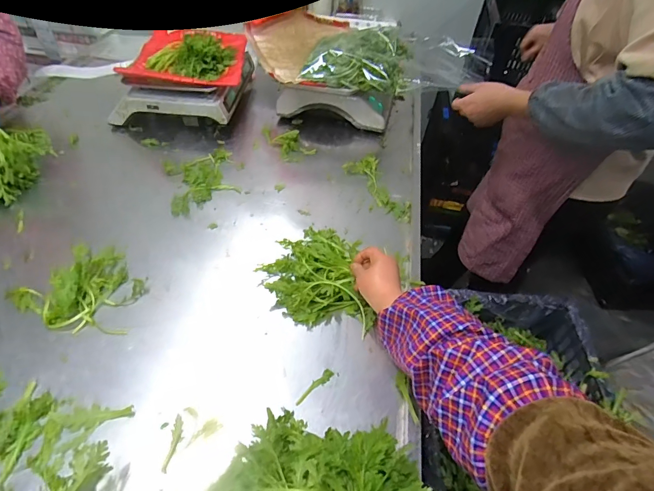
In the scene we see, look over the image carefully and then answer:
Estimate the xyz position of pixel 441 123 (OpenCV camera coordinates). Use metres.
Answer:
(0.479, -0.507, 1.609)

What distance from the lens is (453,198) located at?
5.589 ft

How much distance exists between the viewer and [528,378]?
31.8 cm

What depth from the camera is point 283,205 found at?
820mm

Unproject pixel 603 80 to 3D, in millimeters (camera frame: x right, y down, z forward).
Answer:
(423, -253, 589)

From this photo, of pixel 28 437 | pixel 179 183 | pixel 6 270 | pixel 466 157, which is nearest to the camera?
pixel 28 437

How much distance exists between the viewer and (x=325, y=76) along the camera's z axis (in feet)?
2.97

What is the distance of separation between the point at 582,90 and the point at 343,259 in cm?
46.8

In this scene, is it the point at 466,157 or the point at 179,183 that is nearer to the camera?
the point at 179,183

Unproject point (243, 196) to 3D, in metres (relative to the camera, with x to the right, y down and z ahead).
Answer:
(-0.183, -0.107, 0.842)

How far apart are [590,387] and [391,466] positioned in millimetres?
531

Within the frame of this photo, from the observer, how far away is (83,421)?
20.19 inches

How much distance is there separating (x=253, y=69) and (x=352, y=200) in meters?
0.64

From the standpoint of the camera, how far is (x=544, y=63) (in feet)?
2.56

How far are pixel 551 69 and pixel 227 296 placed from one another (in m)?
0.76

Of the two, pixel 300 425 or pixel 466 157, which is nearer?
pixel 300 425

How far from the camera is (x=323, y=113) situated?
1091 millimetres

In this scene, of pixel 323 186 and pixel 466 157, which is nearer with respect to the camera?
pixel 323 186

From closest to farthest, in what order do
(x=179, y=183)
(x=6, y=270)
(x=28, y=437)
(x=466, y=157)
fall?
(x=28, y=437)
(x=6, y=270)
(x=179, y=183)
(x=466, y=157)

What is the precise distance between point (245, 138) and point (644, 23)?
2.627 feet

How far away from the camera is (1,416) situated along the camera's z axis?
1.650ft

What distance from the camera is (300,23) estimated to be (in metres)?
1.16

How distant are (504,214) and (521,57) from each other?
563mm
